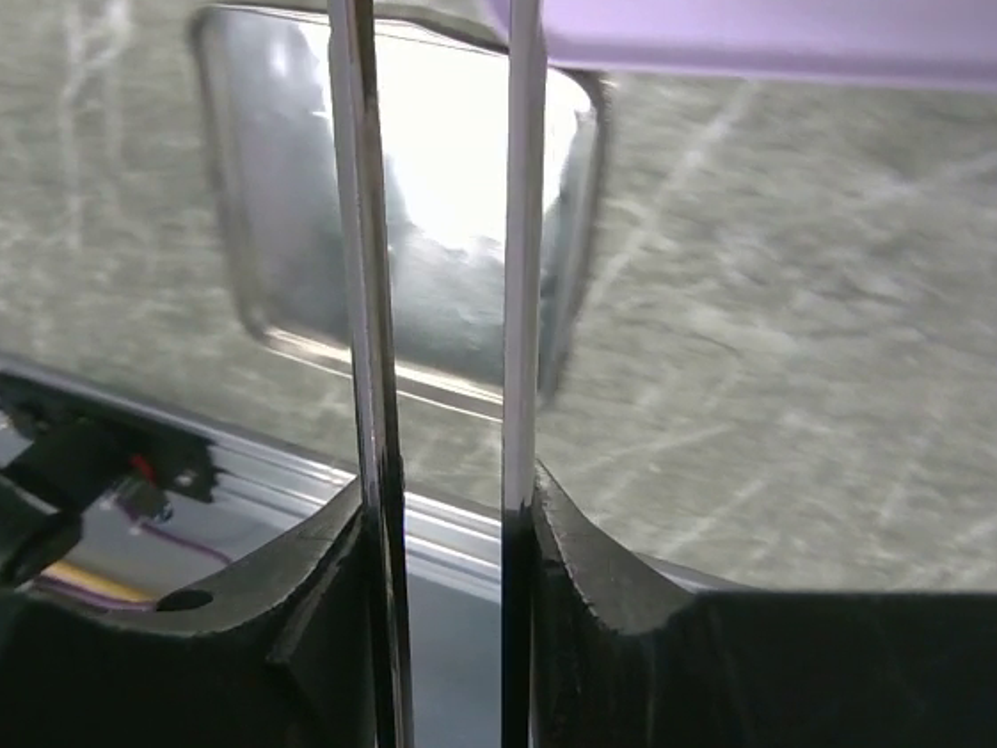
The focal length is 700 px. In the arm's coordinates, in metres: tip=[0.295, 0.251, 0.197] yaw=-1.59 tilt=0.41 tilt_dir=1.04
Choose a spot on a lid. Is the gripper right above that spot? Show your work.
Lid: at (869, 23)
Going straight down, the gripper lands at: (633, 166)
Error right in the picture ≈ 0.070 m
Error up in the picture ≈ 0.058 m
Picture right, in the arm's axes = (cos(yaw), sin(yaw)) = (cos(-1.59), sin(-1.59)) = (-0.019, -1.000)
Picture up, in the arm's axes = (-sin(yaw), cos(yaw)) = (1.000, -0.019)
Move = error right × picture right + error up × picture up = 0.070 × (-0.019, -1.000) + 0.058 × (1.000, -0.019) = (0.057, -0.071) m
Goal = tip + move = (0.295, 0.251) + (0.057, -0.071) = (0.352, 0.180) m
Distance to move = √(0.057² + (-0.071)²) = 0.091 m
Lined up (within 0.02 m)? 0.091 ≥ 0.02, so no
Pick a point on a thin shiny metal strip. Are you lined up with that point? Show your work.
Thin shiny metal strip: at (365, 358)
Going straight down, the gripper lands at: (633, 166)
Error right in the picture ≈ 0.000 m
Error up in the picture ≈ 0.049 m, ignoring height (the point only appears below the landing spot because of the viewpoint)
Picture right, in the arm's axes = (cos(yaw), sin(yaw)) = (cos(-1.59), sin(-1.59)) = (-0.019, -1.000)
Picture up, in the arm's axes = (-sin(yaw), cos(yaw)) = (1.000, -0.019)
Move = error right × picture right + error up × picture up = 0.000 × (-0.019, -1.000) + 0.049 × (1.000, -0.019) = (0.049, -0.001) m
Goal = tip + move = (0.295, 0.251) + (0.049, -0.001) = (0.344, 0.250) m
Distance to move = √(0.049² + (-0.001)²) = 0.049 m
Lined up (within 0.02 m)? 0.049 ≥ 0.02, so no
